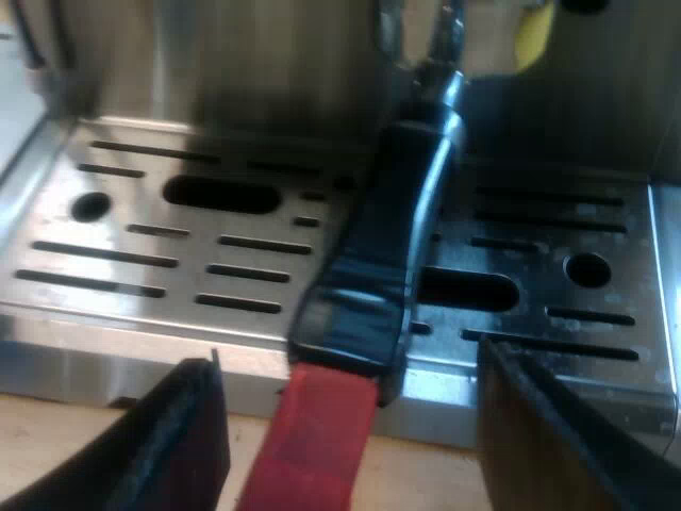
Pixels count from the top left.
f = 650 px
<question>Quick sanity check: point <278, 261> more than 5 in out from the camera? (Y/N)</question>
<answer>Y</answer>
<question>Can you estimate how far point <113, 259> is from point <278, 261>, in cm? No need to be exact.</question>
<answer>7 cm</answer>
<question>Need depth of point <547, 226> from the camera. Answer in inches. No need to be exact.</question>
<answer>11 in</answer>
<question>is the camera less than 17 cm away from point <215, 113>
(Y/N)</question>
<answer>N</answer>
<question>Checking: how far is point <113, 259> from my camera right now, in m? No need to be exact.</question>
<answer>0.28 m</answer>
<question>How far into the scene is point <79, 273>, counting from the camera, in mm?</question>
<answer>274 mm</answer>
